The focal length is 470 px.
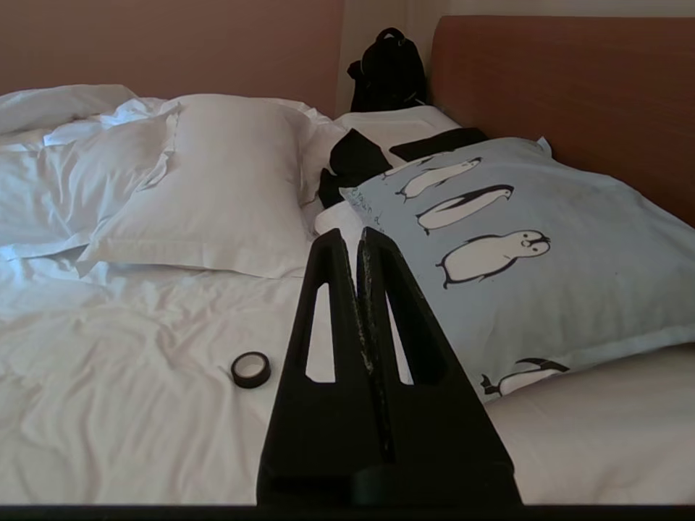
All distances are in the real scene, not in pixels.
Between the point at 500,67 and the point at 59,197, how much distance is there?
1.067m

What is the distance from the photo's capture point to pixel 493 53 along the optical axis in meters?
1.204

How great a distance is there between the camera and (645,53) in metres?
0.644

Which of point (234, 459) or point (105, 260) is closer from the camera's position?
point (234, 459)

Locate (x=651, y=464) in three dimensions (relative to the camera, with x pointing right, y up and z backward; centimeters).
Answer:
(26.2, -17.6, -41.3)

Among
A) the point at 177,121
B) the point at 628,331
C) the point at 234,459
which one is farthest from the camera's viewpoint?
the point at 177,121

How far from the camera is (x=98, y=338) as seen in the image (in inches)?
28.54

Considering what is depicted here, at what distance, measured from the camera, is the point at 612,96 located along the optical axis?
71.5 cm

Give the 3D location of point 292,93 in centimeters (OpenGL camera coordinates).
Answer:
(-29.8, 88.0, -244.3)

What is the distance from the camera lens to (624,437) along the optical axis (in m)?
0.438

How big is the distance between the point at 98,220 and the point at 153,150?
20.6 centimetres

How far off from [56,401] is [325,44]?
2.178 metres

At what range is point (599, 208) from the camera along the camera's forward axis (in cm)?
53.4

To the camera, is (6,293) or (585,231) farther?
(6,293)

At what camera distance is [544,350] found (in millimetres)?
460

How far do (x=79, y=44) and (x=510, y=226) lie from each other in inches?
97.98

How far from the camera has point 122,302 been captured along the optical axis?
814mm
